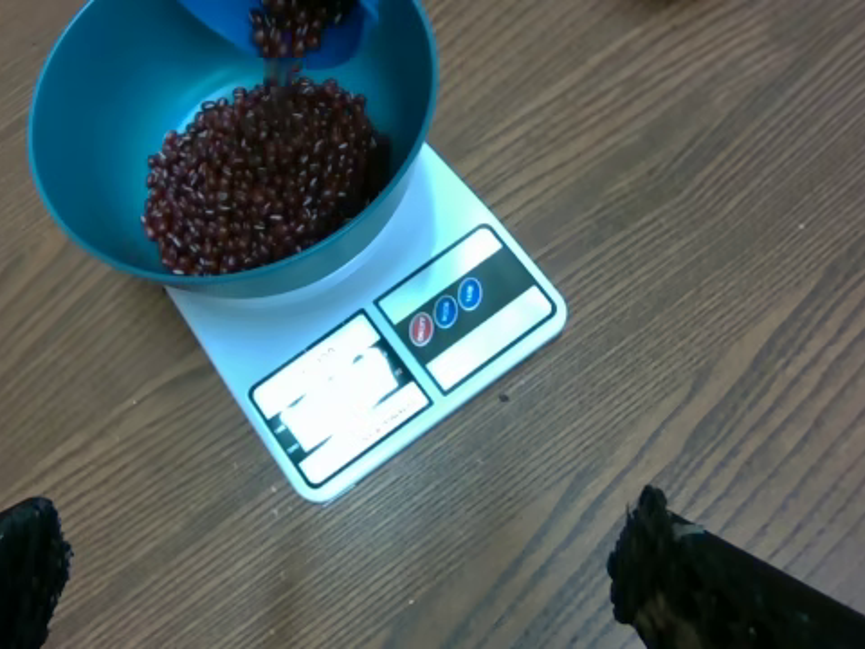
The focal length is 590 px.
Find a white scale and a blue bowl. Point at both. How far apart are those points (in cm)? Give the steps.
White scale: at (359, 354), depth ≈ 27.4 cm
Blue bowl: at (139, 63), depth ≈ 27.8 cm
Difference in the image plane ≈ 17.4 cm
Depth difference = 27.8 - 27.4 = 0.4 cm
Total distance = √(difference in the image plane² + depth difference²) = √(17.4² + 0.4²) = 17.4 cm
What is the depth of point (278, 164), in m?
0.270
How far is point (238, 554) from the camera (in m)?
0.271
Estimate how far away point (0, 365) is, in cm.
31.9
